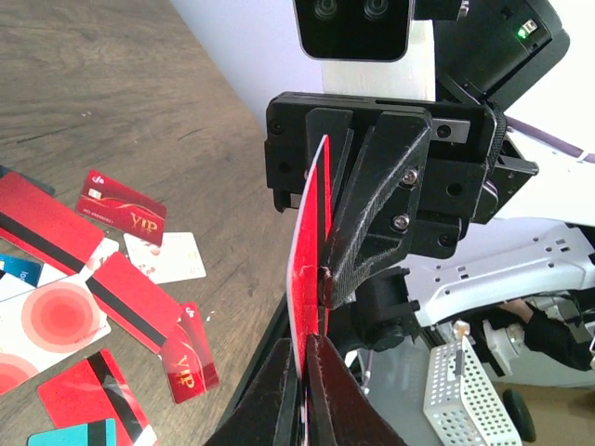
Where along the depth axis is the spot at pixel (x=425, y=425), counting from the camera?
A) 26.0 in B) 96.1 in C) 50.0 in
A
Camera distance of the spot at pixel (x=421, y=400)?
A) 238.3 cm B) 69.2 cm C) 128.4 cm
B
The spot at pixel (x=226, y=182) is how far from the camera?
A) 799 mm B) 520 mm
B
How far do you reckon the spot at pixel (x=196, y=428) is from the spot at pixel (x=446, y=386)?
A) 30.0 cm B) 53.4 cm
B
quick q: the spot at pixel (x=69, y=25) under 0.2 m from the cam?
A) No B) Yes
A
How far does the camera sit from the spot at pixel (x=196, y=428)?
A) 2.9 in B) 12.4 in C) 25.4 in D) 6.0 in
B
